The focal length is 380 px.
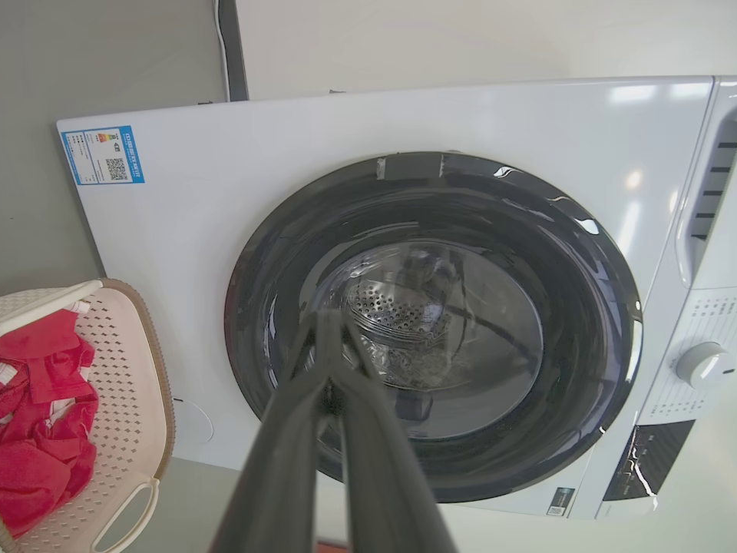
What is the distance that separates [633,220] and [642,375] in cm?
18.9

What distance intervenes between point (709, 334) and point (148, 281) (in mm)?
685

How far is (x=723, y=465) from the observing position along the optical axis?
643 mm

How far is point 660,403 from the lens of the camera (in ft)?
1.55

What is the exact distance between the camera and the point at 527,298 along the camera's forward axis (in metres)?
0.44

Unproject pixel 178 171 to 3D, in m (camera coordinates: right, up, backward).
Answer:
(-0.219, 0.122, -0.424)

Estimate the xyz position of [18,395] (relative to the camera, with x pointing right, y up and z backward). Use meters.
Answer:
(-0.381, -0.130, -0.365)

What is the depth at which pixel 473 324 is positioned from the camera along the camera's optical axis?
1.594 ft

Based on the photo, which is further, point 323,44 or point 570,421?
point 323,44

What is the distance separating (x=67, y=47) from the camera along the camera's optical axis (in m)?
0.45

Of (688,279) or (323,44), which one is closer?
(688,279)

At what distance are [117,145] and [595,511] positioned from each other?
0.80 metres

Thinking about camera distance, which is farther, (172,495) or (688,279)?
(172,495)

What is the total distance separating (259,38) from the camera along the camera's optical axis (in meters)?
0.62

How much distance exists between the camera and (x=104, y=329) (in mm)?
442

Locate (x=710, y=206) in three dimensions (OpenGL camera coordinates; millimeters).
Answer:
(327, 66, -380)

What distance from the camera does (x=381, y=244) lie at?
1.475ft

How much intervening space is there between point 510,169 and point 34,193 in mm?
530

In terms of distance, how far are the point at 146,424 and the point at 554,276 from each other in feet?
1.76

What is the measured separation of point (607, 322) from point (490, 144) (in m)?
0.22

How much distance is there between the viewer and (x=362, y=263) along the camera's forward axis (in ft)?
1.55
